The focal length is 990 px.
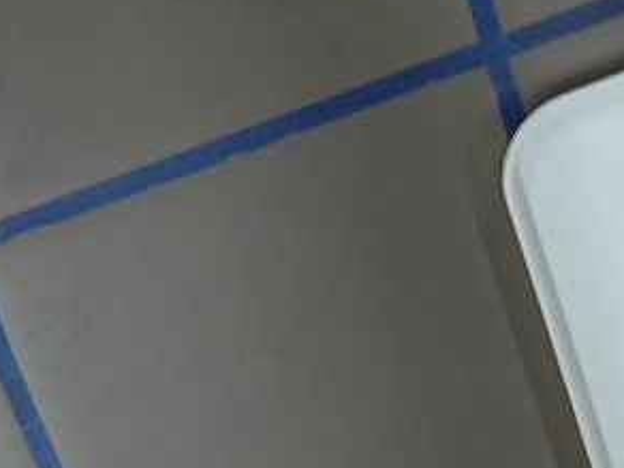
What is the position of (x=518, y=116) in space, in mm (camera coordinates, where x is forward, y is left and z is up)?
(425, -85, 49)

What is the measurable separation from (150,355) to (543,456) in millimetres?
184

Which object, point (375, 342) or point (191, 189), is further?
point (375, 342)

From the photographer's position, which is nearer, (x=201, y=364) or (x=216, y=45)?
(x=216, y=45)

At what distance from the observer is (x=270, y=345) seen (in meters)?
0.44

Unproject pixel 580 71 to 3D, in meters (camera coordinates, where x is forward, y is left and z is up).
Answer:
(0.424, -0.110, 0.067)

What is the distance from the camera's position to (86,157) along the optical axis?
404 millimetres

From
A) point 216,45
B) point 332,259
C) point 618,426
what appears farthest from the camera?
point 618,426

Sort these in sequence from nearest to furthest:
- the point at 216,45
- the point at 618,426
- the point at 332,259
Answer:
the point at 216,45 < the point at 332,259 < the point at 618,426

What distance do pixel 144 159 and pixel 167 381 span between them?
3.91 inches

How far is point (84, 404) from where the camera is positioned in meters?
0.43

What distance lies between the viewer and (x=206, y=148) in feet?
1.34

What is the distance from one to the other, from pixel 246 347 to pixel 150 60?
131 millimetres

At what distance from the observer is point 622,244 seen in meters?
0.44

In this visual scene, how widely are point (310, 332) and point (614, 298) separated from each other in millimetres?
132

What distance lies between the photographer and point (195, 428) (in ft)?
1.45

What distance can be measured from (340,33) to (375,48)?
1.5 cm

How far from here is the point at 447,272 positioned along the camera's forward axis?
43.8cm

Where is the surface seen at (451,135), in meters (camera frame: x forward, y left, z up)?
(0.423, -0.058, 0.041)

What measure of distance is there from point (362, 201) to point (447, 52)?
71 mm

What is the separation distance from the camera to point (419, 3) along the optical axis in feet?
1.34

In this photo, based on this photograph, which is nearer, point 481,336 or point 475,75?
point 475,75

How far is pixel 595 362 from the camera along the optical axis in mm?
455
